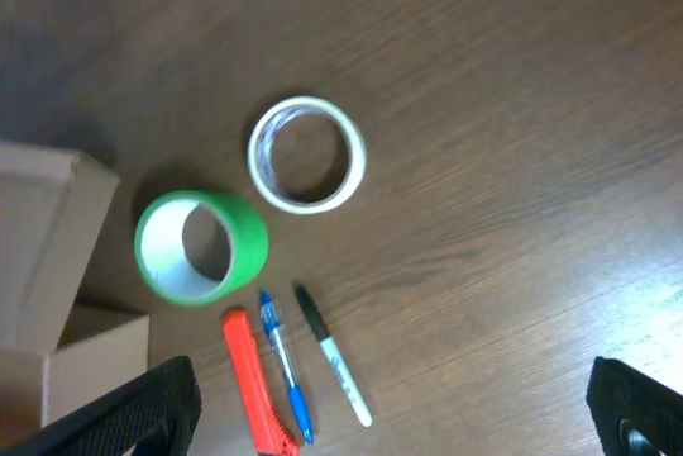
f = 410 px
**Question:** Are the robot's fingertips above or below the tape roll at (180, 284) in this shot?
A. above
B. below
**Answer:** B.

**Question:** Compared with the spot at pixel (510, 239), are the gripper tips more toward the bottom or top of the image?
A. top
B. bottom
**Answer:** B.

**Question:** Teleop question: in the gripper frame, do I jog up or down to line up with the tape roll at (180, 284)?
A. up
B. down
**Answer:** B.

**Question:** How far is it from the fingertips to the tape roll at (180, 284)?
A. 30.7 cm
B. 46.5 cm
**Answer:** A.

